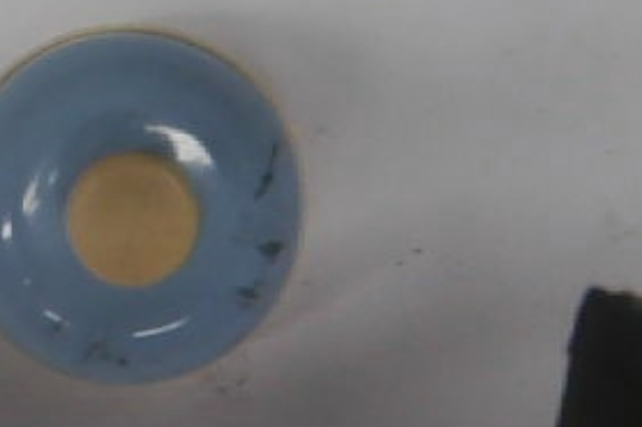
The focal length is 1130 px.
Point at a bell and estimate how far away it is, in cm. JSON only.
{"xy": [130, 204], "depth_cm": 16.8}
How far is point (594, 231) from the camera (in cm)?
21.3
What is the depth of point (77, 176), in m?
0.169
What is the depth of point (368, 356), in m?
0.209
